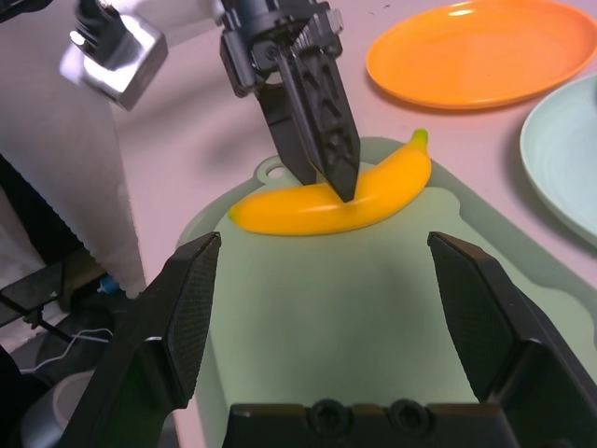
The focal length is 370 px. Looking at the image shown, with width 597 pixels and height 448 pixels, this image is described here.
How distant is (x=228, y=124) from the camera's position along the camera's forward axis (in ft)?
1.249

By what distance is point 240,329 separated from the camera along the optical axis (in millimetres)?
220

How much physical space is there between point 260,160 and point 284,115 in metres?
0.066

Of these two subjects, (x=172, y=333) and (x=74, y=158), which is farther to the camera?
(x=74, y=158)

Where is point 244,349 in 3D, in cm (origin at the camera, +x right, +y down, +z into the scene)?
(-2.8, 7.3, 21.1)

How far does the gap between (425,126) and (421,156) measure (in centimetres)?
5.7

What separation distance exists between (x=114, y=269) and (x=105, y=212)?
0.252 metres

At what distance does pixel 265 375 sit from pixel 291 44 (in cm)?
18.3

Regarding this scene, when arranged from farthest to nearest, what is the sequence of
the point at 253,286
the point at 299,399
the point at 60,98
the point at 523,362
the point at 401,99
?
1. the point at 60,98
2. the point at 401,99
3. the point at 253,286
4. the point at 299,399
5. the point at 523,362

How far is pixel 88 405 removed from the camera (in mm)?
66

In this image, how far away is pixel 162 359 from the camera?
0.081 metres

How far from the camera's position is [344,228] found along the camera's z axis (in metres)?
0.249

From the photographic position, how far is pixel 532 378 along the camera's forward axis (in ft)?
0.254

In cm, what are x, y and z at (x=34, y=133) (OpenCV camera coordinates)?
(-62.2, -21.5, 87.5)

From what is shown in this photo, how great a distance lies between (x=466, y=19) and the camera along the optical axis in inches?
15.52

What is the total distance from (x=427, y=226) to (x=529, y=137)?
9.6 centimetres

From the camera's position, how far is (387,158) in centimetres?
26.5

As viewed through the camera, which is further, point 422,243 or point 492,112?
point 492,112

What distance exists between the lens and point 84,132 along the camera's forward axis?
35.55 inches

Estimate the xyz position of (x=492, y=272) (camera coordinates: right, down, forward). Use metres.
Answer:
(0.051, 0.013, 0.094)

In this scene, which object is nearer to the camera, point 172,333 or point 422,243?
point 172,333

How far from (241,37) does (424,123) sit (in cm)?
17.0

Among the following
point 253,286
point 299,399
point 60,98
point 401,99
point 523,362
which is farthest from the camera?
point 60,98
